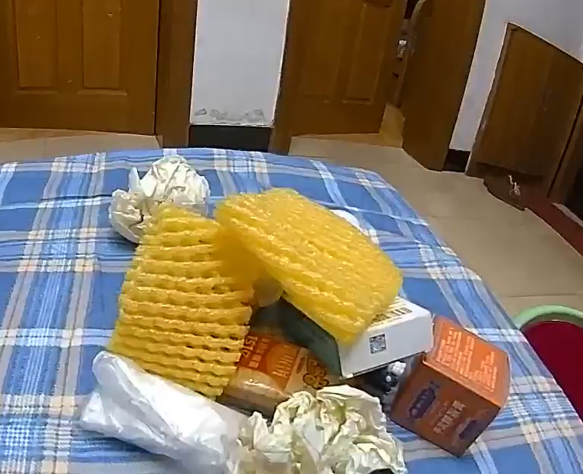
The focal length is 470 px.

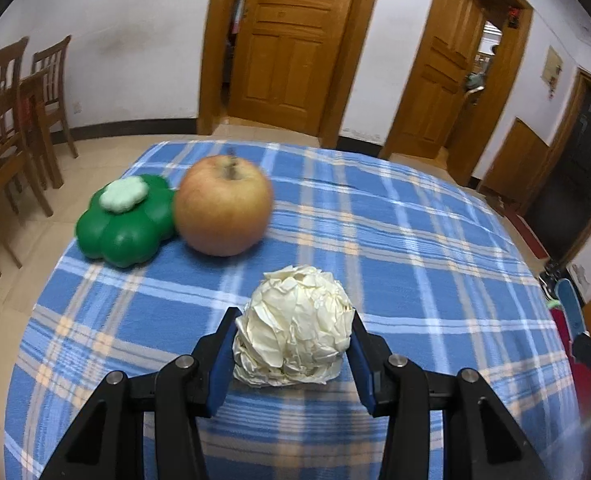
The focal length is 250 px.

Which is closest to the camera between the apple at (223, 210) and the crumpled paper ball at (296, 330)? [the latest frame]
The crumpled paper ball is closer.
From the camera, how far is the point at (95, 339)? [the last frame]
Approximately 10 centimeters.
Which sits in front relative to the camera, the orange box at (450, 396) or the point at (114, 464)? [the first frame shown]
The point at (114, 464) sits closer.
